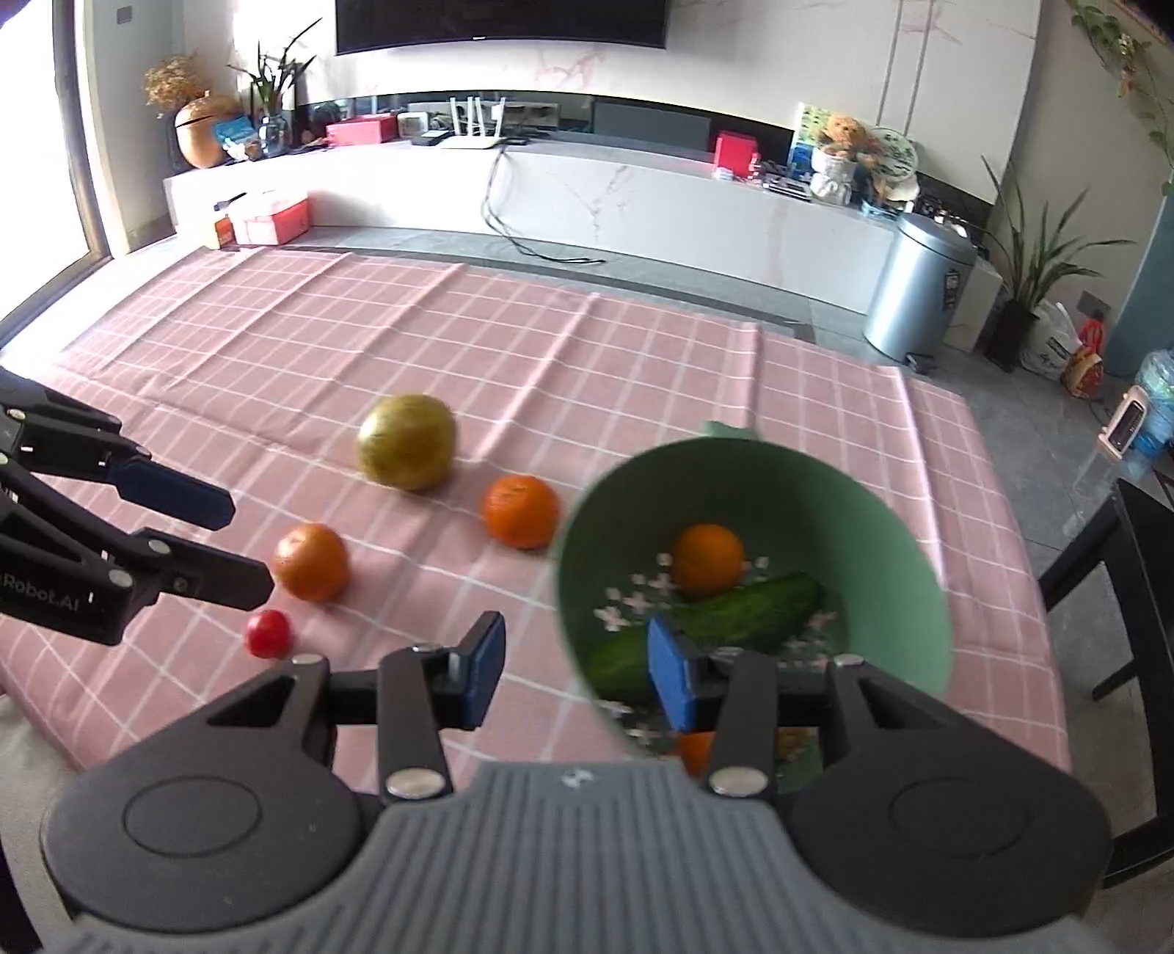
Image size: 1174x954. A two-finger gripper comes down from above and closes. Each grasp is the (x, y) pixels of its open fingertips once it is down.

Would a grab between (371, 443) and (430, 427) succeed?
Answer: No

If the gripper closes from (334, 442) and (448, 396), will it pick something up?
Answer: No

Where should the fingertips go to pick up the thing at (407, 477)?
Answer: [[351, 463], [462, 426]]

